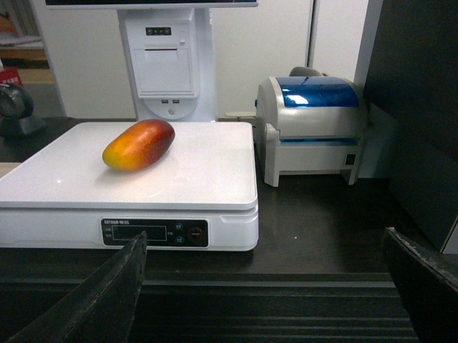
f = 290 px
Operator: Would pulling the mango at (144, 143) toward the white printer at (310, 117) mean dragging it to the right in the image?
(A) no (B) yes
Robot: B
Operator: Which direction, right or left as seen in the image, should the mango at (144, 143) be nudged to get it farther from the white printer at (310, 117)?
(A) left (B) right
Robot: A
